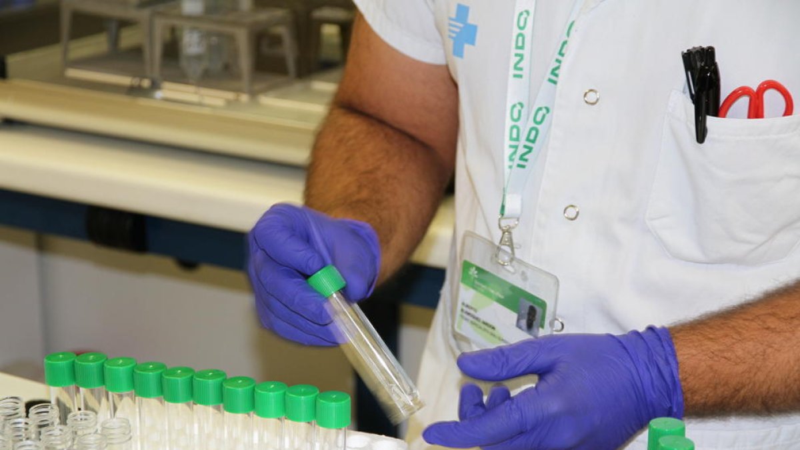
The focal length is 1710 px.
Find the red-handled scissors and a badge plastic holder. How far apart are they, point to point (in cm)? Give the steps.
Red-handled scissors: at (757, 99), depth ≈ 141.5 cm
Badge plastic holder: at (501, 295), depth ≈ 157.7 cm
Difference across the image ≈ 26.2 cm
Depth difference = 157.7 - 141.5 = 16.2 cm
Straight-line distance = √(difference across the image² + depth difference²) = √(26.2² + 16.2²) = 30.8 cm
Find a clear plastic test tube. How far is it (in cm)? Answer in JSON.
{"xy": [367, 349], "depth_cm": 143.9}
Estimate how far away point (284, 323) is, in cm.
153.4
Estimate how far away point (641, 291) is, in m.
1.502
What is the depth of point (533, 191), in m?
1.535
